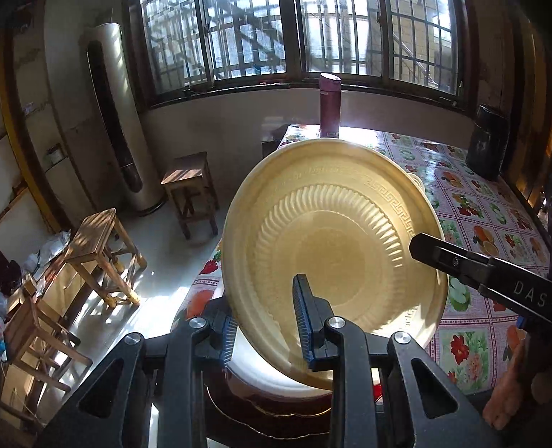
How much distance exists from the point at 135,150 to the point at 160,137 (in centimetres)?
25.8

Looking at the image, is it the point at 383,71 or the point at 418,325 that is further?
the point at 383,71

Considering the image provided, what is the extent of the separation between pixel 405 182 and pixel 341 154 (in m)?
0.06

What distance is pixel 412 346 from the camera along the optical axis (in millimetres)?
61

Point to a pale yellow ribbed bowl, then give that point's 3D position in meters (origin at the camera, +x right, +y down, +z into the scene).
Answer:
(332, 239), at (0.042, 0.012, 0.161)

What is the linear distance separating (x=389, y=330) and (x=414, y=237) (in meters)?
0.07

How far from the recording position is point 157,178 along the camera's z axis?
1660 millimetres

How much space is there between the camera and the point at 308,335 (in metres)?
0.08

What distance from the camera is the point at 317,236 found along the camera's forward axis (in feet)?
0.52

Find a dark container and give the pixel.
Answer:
(488, 142)

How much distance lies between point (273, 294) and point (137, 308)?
123.7cm

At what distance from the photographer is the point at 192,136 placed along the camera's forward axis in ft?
4.95

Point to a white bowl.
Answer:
(264,379)

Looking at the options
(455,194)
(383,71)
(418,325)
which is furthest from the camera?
(383,71)

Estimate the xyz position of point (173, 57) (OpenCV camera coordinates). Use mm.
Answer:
(-783, -1302, 1228)

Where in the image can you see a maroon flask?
[330,106]

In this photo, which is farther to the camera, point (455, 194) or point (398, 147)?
point (398, 147)

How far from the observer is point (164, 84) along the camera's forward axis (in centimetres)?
140.1

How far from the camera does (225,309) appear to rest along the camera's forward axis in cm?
9.2

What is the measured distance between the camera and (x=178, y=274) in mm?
1182

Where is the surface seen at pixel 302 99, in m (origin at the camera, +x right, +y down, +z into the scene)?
(0.169, -0.769, 1.215)
